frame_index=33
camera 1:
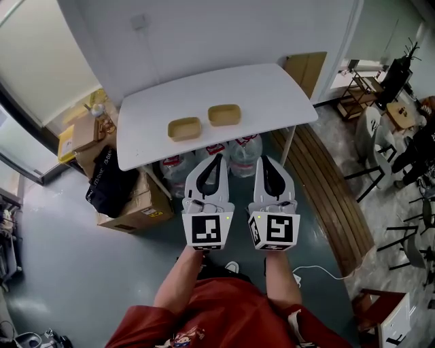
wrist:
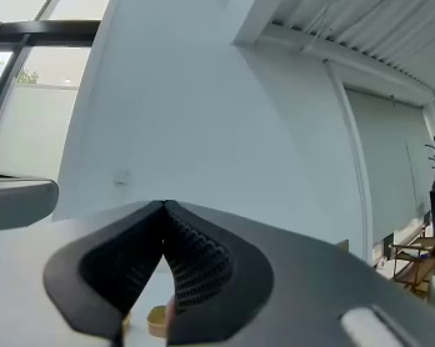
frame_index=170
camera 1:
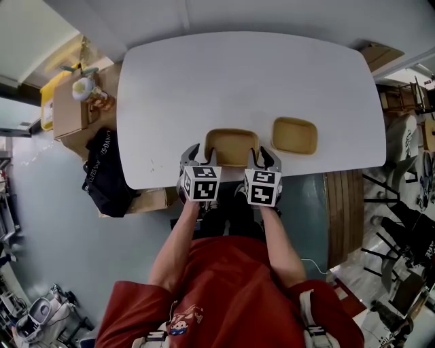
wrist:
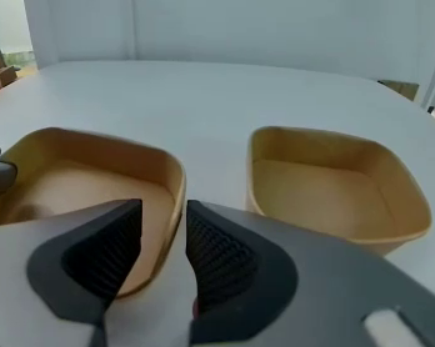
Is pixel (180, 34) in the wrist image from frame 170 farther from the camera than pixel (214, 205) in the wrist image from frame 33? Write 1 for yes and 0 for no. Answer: 0
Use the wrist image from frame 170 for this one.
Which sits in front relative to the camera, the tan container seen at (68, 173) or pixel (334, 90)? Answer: The tan container seen at (68, 173).
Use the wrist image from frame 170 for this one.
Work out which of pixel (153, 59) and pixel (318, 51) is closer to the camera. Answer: Pixel (153, 59).
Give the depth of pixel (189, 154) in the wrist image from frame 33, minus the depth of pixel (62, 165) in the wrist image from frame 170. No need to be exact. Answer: 100 cm.
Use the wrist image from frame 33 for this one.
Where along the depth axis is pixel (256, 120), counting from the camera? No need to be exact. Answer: 135 cm.
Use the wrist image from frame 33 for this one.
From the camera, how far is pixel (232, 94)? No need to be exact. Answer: 131 cm.
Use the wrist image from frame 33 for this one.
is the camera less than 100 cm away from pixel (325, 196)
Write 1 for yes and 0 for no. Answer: 0
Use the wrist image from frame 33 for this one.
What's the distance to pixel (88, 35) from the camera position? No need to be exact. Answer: 114 cm.
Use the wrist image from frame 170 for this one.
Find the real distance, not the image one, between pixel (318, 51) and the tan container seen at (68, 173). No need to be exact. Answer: 81 cm.
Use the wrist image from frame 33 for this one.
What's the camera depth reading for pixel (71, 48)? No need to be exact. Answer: 117 cm.
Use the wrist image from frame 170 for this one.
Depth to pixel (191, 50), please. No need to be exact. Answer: 51 cm.
